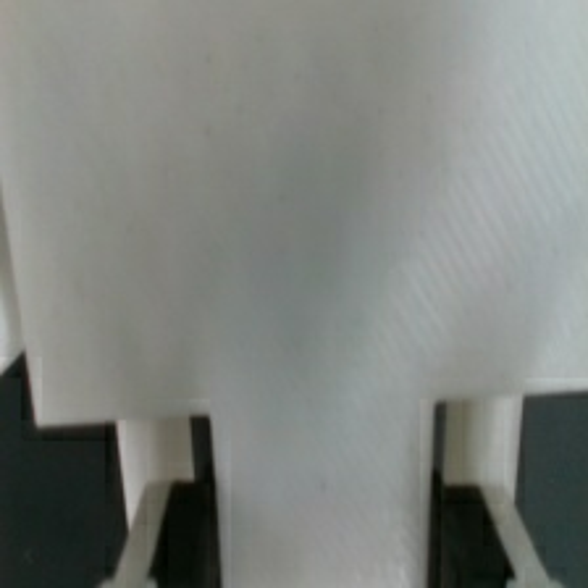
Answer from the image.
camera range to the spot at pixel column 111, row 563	12.3 centimetres.
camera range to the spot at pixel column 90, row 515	12.0 centimetres.
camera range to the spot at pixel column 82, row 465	11.8 centimetres.
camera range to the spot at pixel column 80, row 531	12.1 centimetres.
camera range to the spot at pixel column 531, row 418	12.0 centimetres.
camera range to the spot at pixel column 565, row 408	12.1 centimetres.
